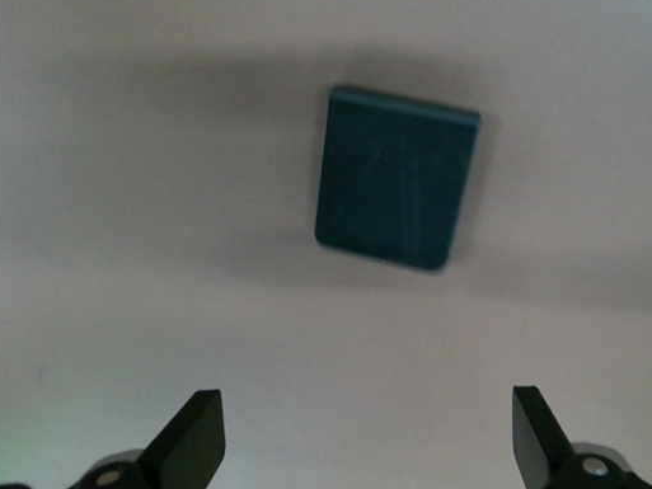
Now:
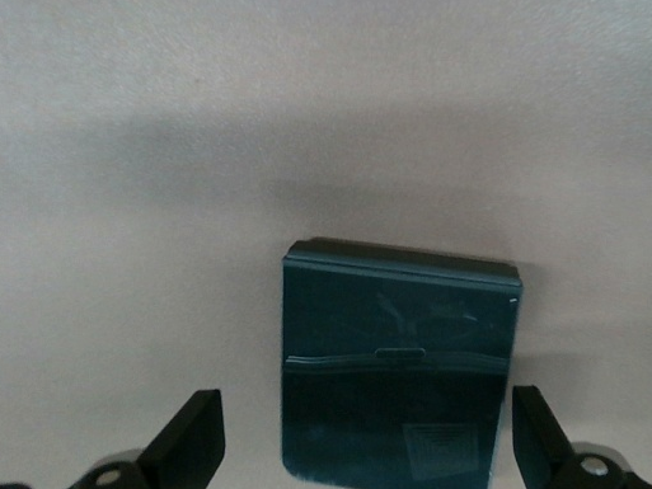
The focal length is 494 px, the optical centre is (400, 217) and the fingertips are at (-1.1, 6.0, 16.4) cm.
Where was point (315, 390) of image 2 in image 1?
[342, 184]
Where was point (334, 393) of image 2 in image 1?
[355, 186]
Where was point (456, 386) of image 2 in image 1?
[432, 185]
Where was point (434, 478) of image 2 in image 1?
[414, 246]
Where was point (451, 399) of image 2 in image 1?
[429, 193]
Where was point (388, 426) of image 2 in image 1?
[388, 209]
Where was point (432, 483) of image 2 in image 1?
[413, 251]
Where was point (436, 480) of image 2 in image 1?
[416, 249]
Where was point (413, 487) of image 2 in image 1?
[401, 253]
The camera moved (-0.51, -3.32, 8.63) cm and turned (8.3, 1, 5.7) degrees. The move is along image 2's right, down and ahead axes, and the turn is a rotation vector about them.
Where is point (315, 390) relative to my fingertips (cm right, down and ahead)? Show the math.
Same point in image 1: (342, 184)
Lens distortion: small
Without the rotation = (342, 184) rotated by (-8.3, -1, -5.7) degrees = (334, 262)
Shift in y = 262 - 390 = -128 px
Pixels from centre = 262 - 217 = 45 px
Depth = (focal length * move down - pixels from centre * move ahead) / shift = (494 * (-3.32) - 45 * 8.63) / (-128) = (-1640.08 - 388.35) / (-128) = -2028.43 / (-128) = 15.8 cm
Right of the camera = (x - centre x) * depth / focal length = (315 - 400) * 15.8 / 494 = -2.7 cm
Down from the camera = (y - centre y) * depth / focal length = (390 - 217) * 15.8 / 494 = 5.5 cm
Offset = (right, down, depth) - fingertips = (-2.7, 5.5, 15.8) - (-1.1, 6.0, 16.4) = (-1.6, -0.5, -0.6) cm
If I closed now, would that point be between the fingertips? yes
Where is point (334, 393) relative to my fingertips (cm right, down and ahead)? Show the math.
Same point in image 1: (355, 186)
Lens distortion: small
Without the rotation = (355, 186) rotated by (-8.3, -1, -5.7) degrees = (347, 263)
Shift in y = 263 - 393 = -130 px
Pixels from centre = 263 - 217 = 46 px
Depth = (focal length * move down - pixels from centre * move ahead) / shift = (494 * (-3.32) - 46 * 8.63) / (-130) = (-1640.08 - 396.98) / (-130) = -2037.06 / (-130) = 15.7 cm
Right of the camera = (x - centre x) * depth / focal length = (334 - 400) * 15.7 / 494 = -2.1 cm
Down from the camera = (y - centre y) * depth / focal length = (393 - 217) * 15.7 / 494 = 5.6 cm
Offset = (right, down, depth) - fingertips = (-2.1, 5.6, 15.7) - (-1.1, 6.0, 16.4) = (-1.0, -0.4, -0.7) cm
If I closed now, would that point be between the fingertips? yes
